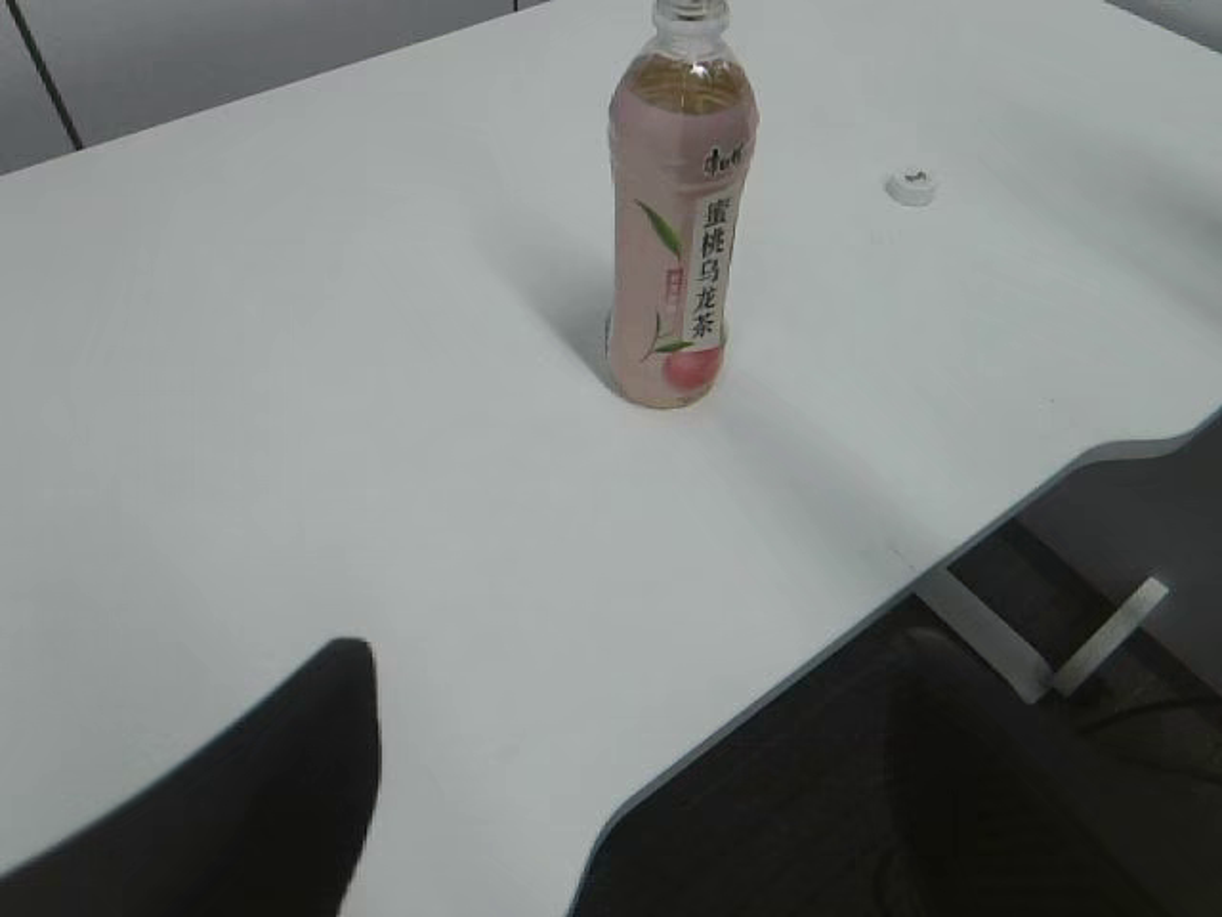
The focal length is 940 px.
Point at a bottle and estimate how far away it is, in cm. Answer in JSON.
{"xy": [684, 115], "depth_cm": 37.2}
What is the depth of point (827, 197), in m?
0.62
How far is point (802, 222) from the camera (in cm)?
60.0
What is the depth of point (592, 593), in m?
0.42
